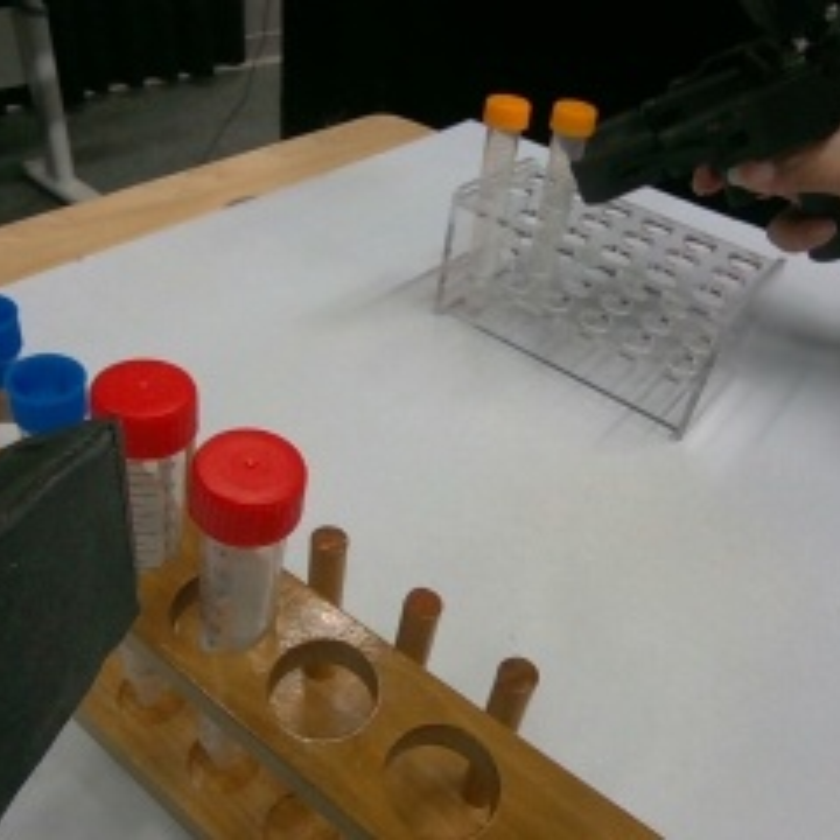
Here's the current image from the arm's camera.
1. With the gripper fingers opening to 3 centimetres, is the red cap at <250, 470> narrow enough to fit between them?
yep
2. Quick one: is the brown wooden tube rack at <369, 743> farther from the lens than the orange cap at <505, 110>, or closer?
closer
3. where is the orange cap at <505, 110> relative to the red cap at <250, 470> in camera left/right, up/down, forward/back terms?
right 6.9 centimetres, then up 15.7 centimetres, then forward 22.2 centimetres
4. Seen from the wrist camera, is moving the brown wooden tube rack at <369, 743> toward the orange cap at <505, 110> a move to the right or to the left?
right
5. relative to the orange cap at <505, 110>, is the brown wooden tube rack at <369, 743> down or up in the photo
down
